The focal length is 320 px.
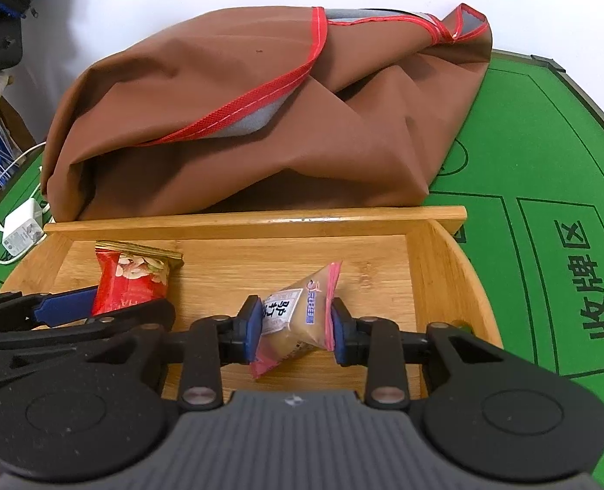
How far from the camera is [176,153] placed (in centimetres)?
20.3

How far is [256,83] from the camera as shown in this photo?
7.40 inches

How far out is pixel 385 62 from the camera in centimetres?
23.9

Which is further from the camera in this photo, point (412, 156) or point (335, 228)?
point (335, 228)

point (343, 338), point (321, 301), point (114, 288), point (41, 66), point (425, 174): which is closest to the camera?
point (343, 338)

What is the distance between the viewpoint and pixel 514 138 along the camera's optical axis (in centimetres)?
28.1

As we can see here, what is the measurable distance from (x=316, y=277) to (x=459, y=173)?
0.193 metres

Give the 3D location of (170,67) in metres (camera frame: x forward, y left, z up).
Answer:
(0.208, 0.101, 0.136)

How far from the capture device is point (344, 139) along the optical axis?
179 mm

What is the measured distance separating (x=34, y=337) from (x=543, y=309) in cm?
27.3

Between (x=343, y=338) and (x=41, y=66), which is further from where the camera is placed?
(x=41, y=66)

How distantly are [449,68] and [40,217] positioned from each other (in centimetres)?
53.0

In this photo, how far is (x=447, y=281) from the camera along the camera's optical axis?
16.5cm

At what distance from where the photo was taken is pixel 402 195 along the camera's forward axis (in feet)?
0.646

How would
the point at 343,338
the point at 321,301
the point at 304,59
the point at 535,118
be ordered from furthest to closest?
the point at 535,118 → the point at 304,59 → the point at 321,301 → the point at 343,338

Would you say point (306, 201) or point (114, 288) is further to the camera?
point (306, 201)

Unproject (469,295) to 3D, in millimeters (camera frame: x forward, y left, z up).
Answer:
(148, -85, -27)

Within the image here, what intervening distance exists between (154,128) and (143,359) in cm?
15.5

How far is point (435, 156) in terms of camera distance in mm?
233

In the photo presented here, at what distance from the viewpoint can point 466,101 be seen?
301 mm

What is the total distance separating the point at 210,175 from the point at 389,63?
0.182 metres

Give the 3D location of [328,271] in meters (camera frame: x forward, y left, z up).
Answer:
(0.143, -0.012, -0.012)

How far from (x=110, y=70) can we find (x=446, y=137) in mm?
291
